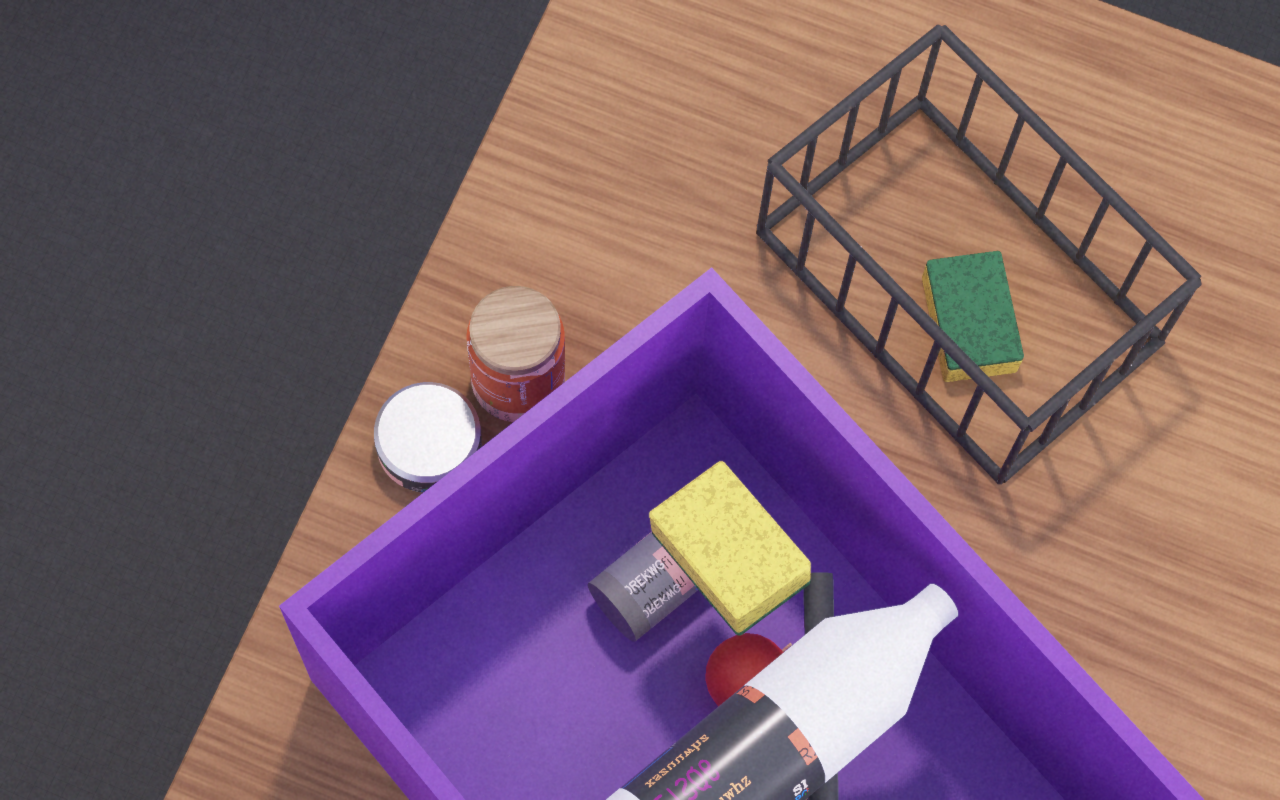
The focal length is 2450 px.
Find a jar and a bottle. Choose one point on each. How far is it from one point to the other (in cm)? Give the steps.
Jar: pixel (515, 351), depth: about 188.8 cm
Bottle: pixel (803, 710), depth: about 168.3 cm
Gap across the image: about 32.5 cm
Depth gap = 188.8 - 168.3 = 20.5 cm
Total distance = sqrt(gap across the image^2 + depth gap^2) = sqrt(32.5^2 + 20.5^2) = 38.4 cm
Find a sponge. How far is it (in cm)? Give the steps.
Location: (730, 548)
Opposite edges: (681, 489), (779, 606)
Apparent size = sqrt((779 - 681)^2 + (606 - 489)^2) = 153 px
Real size: about 11.1 cm
Distance from the camera = focal length * real size / apparent size = 2450 * 11.1 / 153 = 177.7 cm
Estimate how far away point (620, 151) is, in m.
2.080
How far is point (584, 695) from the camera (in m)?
1.916
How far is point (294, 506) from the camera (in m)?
2.897
